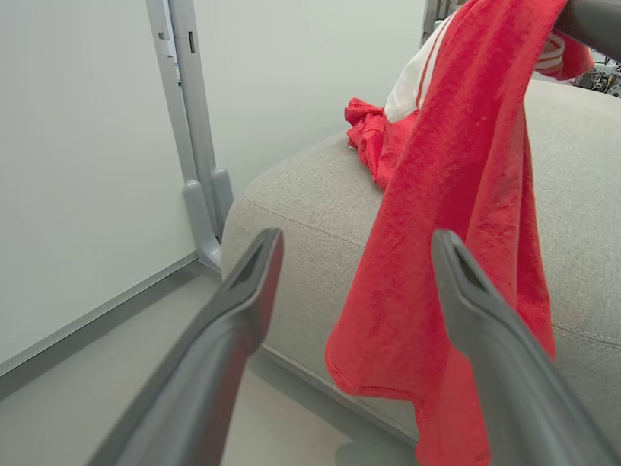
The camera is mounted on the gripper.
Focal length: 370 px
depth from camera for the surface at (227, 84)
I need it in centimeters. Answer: 78
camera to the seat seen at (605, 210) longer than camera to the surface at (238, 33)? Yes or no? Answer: no
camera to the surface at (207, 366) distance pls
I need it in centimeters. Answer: 7
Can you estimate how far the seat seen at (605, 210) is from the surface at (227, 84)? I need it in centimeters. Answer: 70
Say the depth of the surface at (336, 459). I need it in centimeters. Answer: 53
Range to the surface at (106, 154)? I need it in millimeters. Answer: 640
